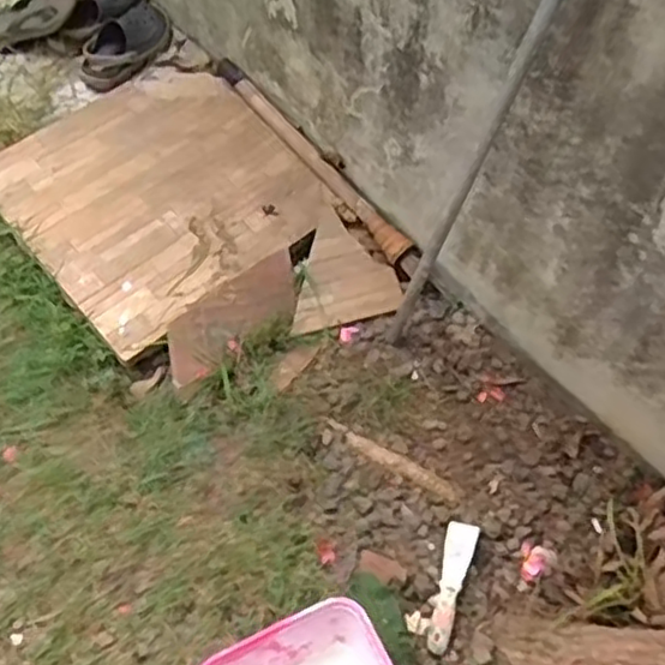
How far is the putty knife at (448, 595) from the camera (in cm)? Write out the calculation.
Opposite edges: (465, 523), (433, 653)
Real size parallel to the image plane ≈ 21.7 cm
Size in pixels = √((465 - 433)² + (653 - 523)²) = 134 px
Focal length ≈ 790 px
Depth = focal length × real size / size in pixels = 790 × 21.7 / 134 = 127.9 cm
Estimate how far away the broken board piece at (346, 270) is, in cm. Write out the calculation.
Opposite edges: (329, 206), (329, 327)
Real size parallel to the image plane ≈ 24.4 cm
Size in pixels = 327 - 206 = 121 px
Depth = focal length × real size / size in pixels = 790 × 24.4 / 121 = 159.3 cm
